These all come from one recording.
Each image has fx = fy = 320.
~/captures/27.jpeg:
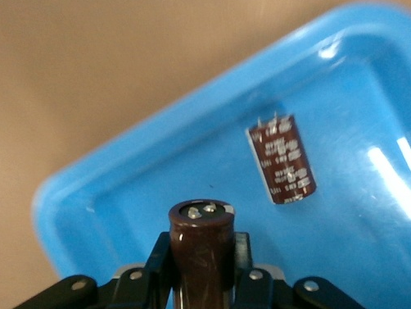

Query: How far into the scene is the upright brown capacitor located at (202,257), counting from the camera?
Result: About 13.5 cm.
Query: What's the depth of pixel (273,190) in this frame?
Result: It's roughly 17.7 cm from the lens.
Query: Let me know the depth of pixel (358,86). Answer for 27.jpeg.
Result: 18.0 cm, roughly.
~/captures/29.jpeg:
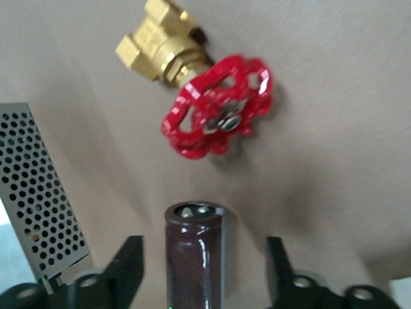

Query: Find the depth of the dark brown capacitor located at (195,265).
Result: Its depth is about 14.3 cm.
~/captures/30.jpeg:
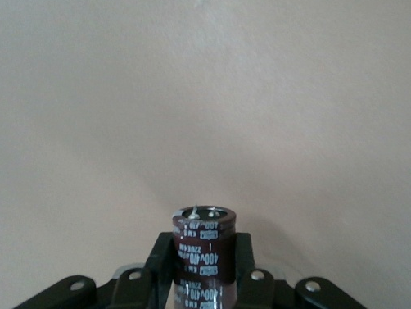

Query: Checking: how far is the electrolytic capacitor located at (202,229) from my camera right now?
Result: 13.9 cm.
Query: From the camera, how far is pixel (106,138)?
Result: About 24.7 cm from the camera.
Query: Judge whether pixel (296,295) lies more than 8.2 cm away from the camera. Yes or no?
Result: Yes.
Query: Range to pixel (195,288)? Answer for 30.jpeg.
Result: Approximately 14.1 cm.
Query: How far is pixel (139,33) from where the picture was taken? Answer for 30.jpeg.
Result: Its depth is about 23.5 cm.
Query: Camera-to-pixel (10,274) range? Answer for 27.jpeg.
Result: The camera is 27.9 cm from pixel (10,274).
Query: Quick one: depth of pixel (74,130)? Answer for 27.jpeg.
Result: It's about 23.7 cm away.
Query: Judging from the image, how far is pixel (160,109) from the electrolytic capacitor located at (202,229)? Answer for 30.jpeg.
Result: Estimated: 11.8 cm.
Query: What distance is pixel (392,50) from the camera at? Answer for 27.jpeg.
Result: Roughly 15.3 cm from the viewpoint.
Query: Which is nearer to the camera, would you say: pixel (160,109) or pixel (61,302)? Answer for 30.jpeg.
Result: Pixel (61,302) is closer.
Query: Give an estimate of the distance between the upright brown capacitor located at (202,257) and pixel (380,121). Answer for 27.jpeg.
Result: Straight line: 13.1 cm.
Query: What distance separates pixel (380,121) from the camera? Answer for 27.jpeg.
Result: Around 18.1 cm.
